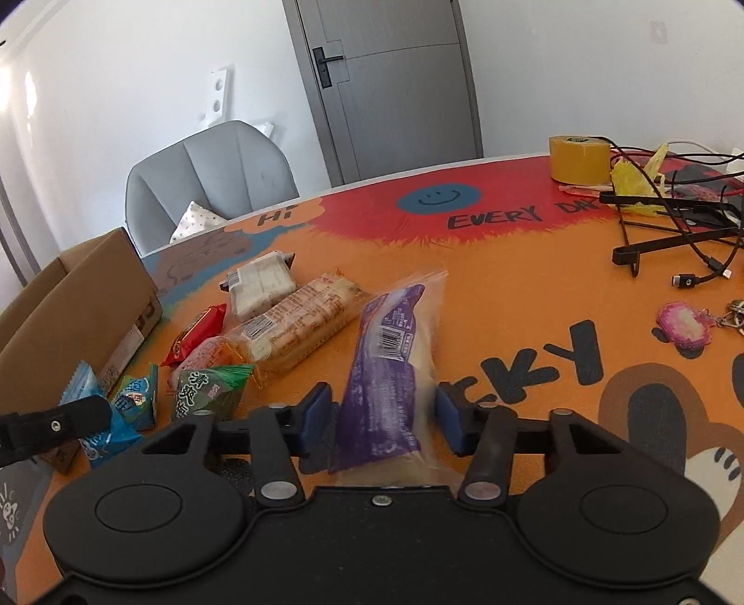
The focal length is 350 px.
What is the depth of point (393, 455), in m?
0.106
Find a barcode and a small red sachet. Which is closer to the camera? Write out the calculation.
Barcode: at (256, 326), depth ≈ 20.5 cm
Small red sachet: at (208, 324), depth ≈ 24.0 cm
Comparison: 20.5 < 24.0
Answer: barcode
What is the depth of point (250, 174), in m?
0.850
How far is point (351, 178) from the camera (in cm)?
181.8
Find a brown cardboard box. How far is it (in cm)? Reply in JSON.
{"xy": [91, 307], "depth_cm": 20.4}
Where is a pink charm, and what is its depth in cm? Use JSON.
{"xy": [678, 328], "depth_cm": 15.5}
